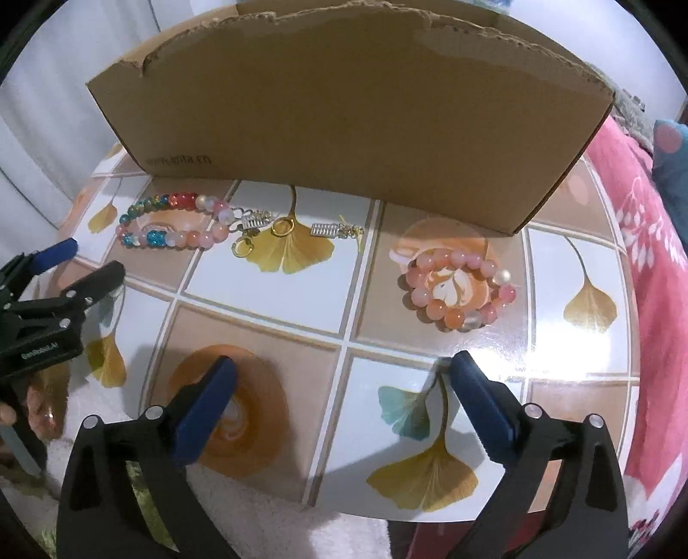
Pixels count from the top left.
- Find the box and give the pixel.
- 344,112
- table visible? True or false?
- True.
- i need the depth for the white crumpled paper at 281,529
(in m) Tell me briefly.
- I can't tell, because I don't see any white crumpled paper.
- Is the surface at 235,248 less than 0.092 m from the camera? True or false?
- False.
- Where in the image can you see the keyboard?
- I can't answer that: there isn't a keyboard in the photo.
